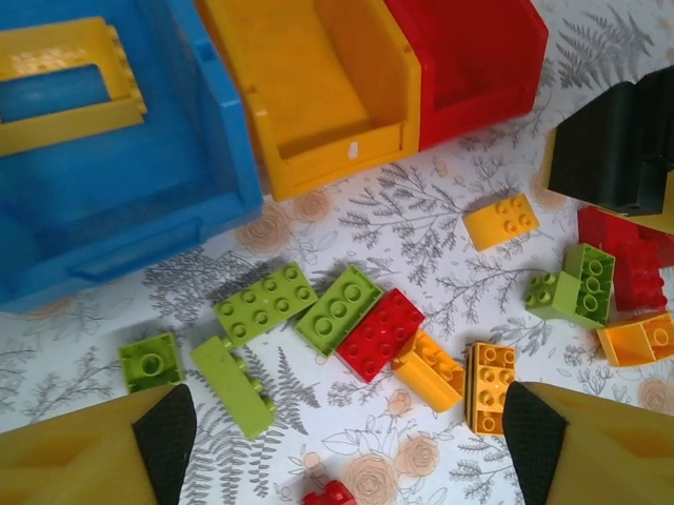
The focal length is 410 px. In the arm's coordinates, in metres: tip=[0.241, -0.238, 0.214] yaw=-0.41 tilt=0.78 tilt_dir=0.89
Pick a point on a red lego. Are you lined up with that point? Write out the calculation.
Red lego: pixel (377, 339)
Spot straight below the gripper: (273, 385)
Error right in the image ≈ 0.067 m
Error up in the image ≈ 0.030 m
Image right, in the arm's axes = (cos(yaw), sin(yaw)) = (cos(-0.41), sin(-0.41)) = (0.917, -0.399)
Image up, in the arm's axes = (-sin(yaw), cos(yaw)) = (0.399, 0.917)
Move = error right × image right + error up × image up = 0.067 × (0.917, -0.399) + 0.030 × (0.399, 0.917) = (0.073, 0.001) m
Target = tip + move = (0.241, -0.238) + (0.073, 0.001) = (0.314, -0.237) m
Length of the move = √(0.073² + 0.001²) = 0.073 m
Lined up (within 0.02 m)? 0.073 ≥ 0.02, so no
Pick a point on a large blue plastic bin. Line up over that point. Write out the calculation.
Large blue plastic bin: pixel (97, 207)
Spot straight below the gripper: (273, 385)
Error right in the image ≈ -0.125 m
Error up in the image ≈ 0.118 m
Image right, in the arm's axes = (cos(yaw), sin(yaw)) = (cos(-0.41), sin(-0.41)) = (0.917, -0.399)
Image up, in the arm's axes = (-sin(yaw), cos(yaw)) = (0.399, 0.917)
Move = error right × image right + error up × image up = -0.125 × (0.917, -0.399) + 0.118 × (0.399, 0.917) = (-0.068, 0.158) m
Target = tip + move = (0.241, -0.238) + (-0.068, 0.158) = (0.173, -0.080) m
Length of the move = √((-0.068)² + 0.158²) = 0.172 m
Already lined up (within 0.02 m)? 0.172 ≥ 0.02, so no
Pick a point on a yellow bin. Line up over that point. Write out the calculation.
Yellow bin: pixel (326, 71)
Spot straight below the gripper: (273, 385)
Error right in the image ≈ 0.034 m
Error up in the image ≈ 0.255 m
Image right, in the arm's axes = (cos(yaw), sin(yaw)) = (cos(-0.41), sin(-0.41)) = (0.917, -0.399)
Image up, in the arm's axes = (-sin(yaw), cos(yaw)) = (0.399, 0.917)
Move = error right × image right + error up × image up = 0.034 × (0.917, -0.399) + 0.255 × (0.399, 0.917) = (0.133, 0.220) m
Target = tip + move = (0.241, -0.238) + (0.133, 0.220) = (0.374, -0.018) m
Length of the move = √(0.133² + 0.220²) = 0.257 m
Already lined up (within 0.02 m)? 0.257 ≥ 0.02, so no
